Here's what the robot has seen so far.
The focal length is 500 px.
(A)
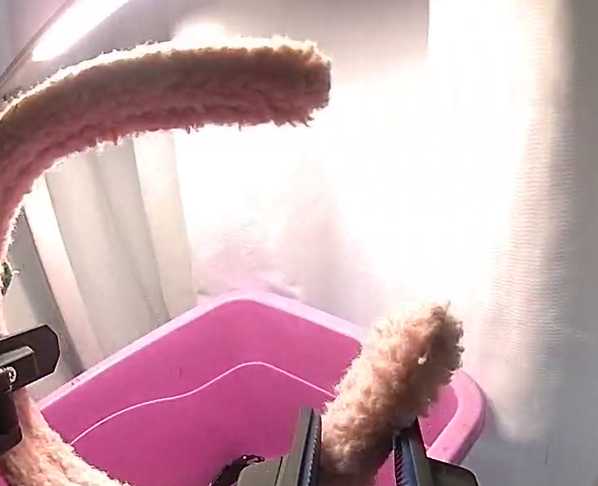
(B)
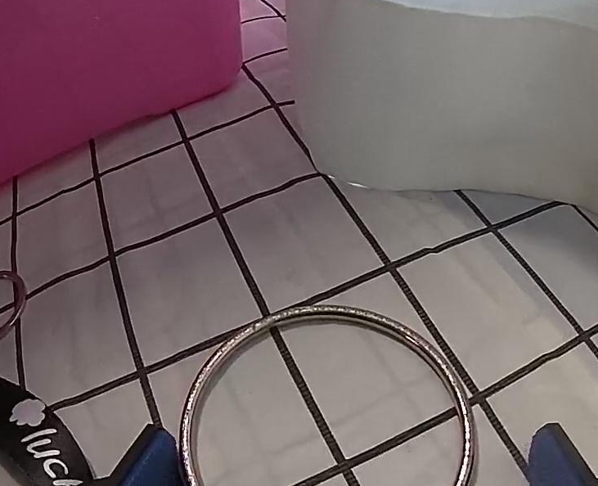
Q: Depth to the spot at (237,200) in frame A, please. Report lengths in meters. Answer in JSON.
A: {"value_m": 0.383}
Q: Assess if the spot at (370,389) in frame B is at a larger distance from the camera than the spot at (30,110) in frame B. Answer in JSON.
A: {"value": false}
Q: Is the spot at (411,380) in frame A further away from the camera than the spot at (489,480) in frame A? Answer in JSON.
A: {"value": false}
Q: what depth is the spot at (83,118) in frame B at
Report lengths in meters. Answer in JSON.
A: {"value_m": 0.193}
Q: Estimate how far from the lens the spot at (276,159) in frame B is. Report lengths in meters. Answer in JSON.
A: {"value_m": 0.187}
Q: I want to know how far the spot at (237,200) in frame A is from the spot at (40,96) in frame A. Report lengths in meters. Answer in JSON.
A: {"value_m": 0.265}
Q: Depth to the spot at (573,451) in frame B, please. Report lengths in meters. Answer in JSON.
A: {"value_m": 0.084}
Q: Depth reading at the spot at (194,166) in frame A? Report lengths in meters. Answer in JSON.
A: {"value_m": 0.385}
